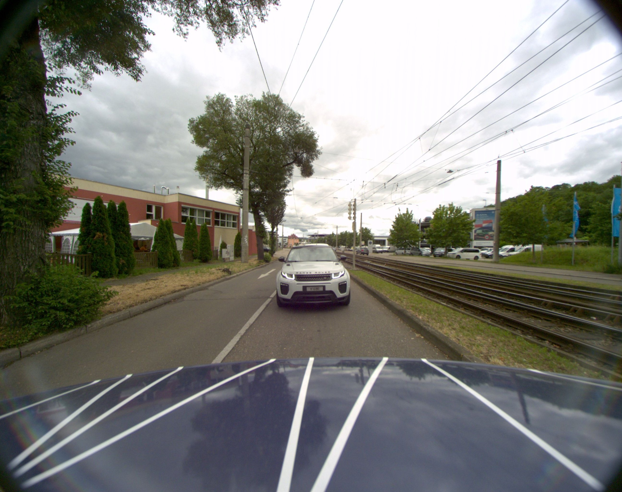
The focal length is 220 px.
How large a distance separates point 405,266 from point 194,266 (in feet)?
56.2

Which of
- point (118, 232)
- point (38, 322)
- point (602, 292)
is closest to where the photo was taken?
point (38, 322)

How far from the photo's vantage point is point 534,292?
26.6 ft

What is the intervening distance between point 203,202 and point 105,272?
17971 millimetres

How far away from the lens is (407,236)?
42713mm

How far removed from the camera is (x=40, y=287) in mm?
3812

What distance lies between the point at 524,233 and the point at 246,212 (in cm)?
2668

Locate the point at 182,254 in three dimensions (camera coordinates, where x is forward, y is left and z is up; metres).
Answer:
(15.55, 9.21, -0.44)

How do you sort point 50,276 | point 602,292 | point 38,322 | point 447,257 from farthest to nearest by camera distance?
point 447,257 > point 602,292 > point 50,276 > point 38,322

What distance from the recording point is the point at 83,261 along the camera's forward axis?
889cm

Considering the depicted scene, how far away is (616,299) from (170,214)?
31014 millimetres

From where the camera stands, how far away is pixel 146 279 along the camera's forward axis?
35.2 ft

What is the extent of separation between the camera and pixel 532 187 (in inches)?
845

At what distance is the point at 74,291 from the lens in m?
4.11

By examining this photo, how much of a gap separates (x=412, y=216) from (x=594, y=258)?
1025 inches

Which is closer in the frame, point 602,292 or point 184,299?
point 184,299

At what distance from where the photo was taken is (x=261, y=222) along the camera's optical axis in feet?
68.1

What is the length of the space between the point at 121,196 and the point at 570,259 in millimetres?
43654

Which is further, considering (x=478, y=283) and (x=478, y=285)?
(x=478, y=283)

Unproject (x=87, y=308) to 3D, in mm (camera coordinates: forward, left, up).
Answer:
(4251, 4377, -1166)

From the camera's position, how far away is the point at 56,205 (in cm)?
386

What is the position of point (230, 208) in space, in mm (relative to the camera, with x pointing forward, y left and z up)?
(29028, 10899, 5331)
